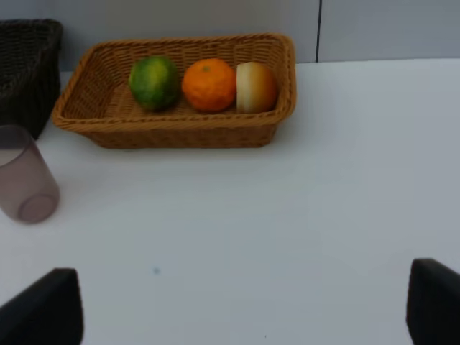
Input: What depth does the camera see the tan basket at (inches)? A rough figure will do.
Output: 18
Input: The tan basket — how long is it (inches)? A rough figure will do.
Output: 10
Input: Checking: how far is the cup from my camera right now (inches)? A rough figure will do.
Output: 16
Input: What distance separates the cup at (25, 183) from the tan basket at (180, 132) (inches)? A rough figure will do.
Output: 6
